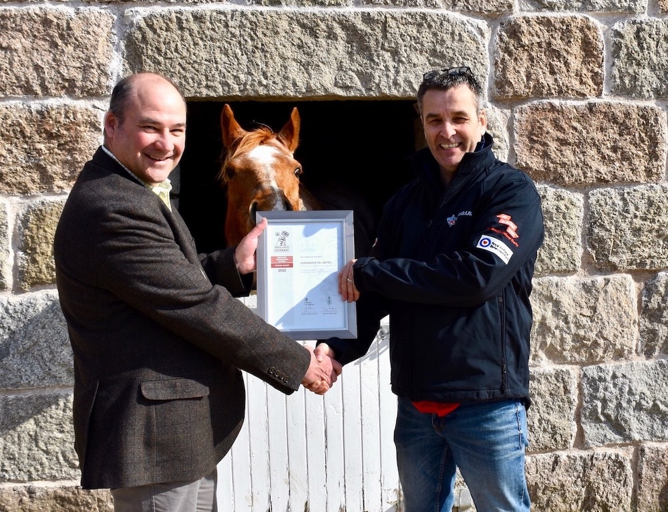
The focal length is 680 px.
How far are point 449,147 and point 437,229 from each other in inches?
11.0

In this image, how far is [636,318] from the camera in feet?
10.3

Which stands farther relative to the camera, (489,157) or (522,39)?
(522,39)

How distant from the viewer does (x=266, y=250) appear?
7.80 ft

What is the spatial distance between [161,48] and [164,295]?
1348 millimetres

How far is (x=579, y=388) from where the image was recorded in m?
3.11

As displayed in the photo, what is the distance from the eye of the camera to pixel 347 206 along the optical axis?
3857 millimetres

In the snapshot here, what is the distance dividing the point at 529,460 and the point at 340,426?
0.88 m

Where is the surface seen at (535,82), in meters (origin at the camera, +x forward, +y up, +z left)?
(3.02, 0.77, -0.89)

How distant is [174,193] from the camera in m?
3.02

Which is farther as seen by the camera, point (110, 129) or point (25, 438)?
point (25, 438)

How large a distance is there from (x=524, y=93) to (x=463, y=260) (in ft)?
4.25

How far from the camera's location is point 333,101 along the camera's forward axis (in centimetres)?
364

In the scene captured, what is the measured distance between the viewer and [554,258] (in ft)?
10.00

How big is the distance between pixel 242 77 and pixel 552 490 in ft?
7.59

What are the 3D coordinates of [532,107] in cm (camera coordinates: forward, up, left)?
(303, 66, -88)

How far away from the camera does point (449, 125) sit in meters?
2.24

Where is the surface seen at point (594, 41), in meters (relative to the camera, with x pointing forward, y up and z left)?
(3.03, 0.95, -1.16)

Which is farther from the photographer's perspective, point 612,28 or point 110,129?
point 612,28

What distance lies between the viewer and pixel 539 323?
10.0 ft

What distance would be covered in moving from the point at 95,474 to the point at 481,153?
1511 mm
